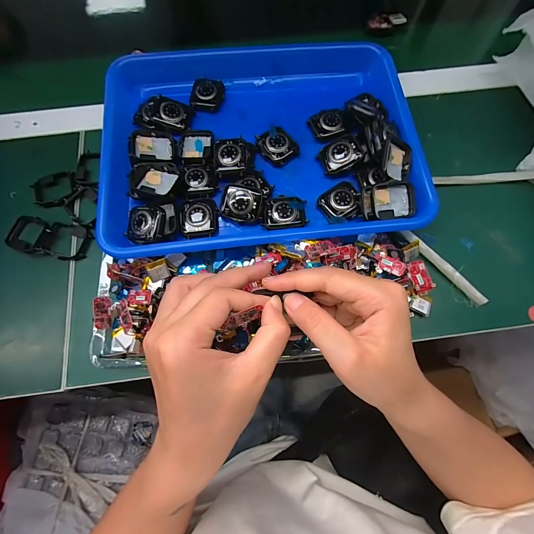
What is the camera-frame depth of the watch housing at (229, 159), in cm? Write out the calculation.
Edge pixels: (231, 138), (231, 175)
Real span parallel to the image plane ≈ 3.8 cm
Span in the image = 175 - 138 = 37 px
Focal length ≈ 290 px
Depth = focal length · real span / span in the image = 290 · 3.8 / 37 = 29.8 cm
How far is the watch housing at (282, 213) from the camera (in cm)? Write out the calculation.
Edge pixels: (263, 214), (305, 214)
Real span parallel to the image plane ≈ 4.3 cm
Span in the image = 305 - 263 = 42 px
Depth = focal length · real span / span in the image = 290 · 4.3 / 42 = 29.7 cm
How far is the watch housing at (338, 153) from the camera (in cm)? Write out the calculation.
Edge pixels: (322, 165), (360, 145)
Real span parallel to the image plane ≈ 4.7 cm
Span in the image = √((360 - 322)² + (165 - 145)²) = 43 px
Depth = focal length · real span / span in the image = 290 · 4.7 / 43 = 31.7 cm
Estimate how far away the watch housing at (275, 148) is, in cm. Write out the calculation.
Edge pixels: (265, 131), (289, 161)
Real span parallel to the image plane ≈ 4.2 cm
Span in the image = √((289 - 265)² + (161 - 131)²) = 38 px
Depth = focal length · real span / span in the image = 290 · 4.2 / 38 = 32.1 cm
